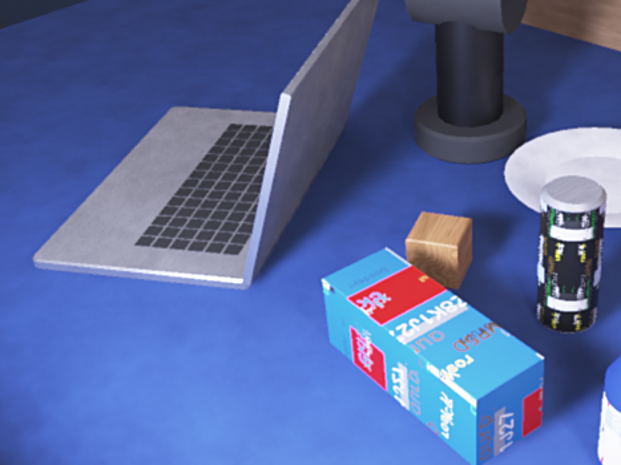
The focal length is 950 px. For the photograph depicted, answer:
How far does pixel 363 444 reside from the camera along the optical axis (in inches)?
28.73

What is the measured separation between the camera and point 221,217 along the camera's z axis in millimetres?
1000

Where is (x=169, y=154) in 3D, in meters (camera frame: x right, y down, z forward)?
(-0.163, -0.091, 1.127)

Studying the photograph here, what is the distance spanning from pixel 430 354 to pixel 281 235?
12.34 inches

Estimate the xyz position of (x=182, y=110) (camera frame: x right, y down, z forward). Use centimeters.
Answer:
(-16.0, -15.4, 122.2)

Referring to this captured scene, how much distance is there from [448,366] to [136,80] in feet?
2.63

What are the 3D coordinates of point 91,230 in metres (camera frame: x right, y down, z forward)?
(-0.225, -0.002, 1.006)

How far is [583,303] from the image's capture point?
0.79 metres

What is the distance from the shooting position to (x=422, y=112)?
110.7 centimetres

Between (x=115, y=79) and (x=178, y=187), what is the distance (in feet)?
1.18

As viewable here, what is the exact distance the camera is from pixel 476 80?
103.3 centimetres

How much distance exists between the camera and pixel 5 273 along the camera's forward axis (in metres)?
0.98

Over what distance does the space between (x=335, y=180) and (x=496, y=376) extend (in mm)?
438

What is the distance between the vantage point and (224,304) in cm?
89.6

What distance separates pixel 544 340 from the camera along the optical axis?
0.80m

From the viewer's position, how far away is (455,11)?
3.230 feet
